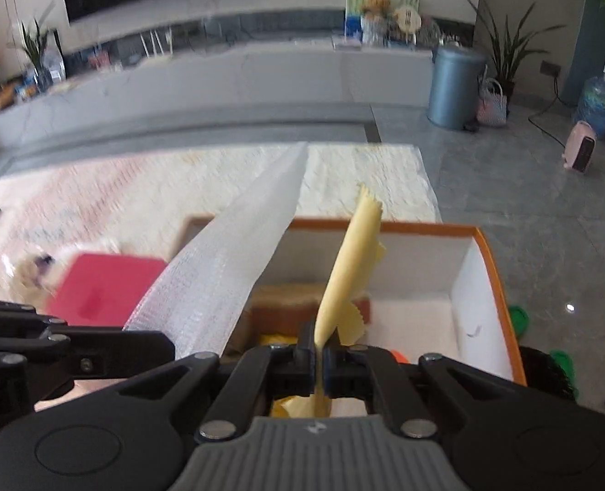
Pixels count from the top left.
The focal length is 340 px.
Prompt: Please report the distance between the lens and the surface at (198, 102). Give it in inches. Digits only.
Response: 66.6

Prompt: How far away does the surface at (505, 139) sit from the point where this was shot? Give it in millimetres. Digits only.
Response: 1448

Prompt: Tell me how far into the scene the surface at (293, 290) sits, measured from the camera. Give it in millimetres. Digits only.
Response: 357

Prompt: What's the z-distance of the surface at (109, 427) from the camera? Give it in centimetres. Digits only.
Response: 5.4

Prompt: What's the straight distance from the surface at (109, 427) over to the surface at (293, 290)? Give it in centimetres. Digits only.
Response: 30.4

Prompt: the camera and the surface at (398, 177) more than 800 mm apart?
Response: no

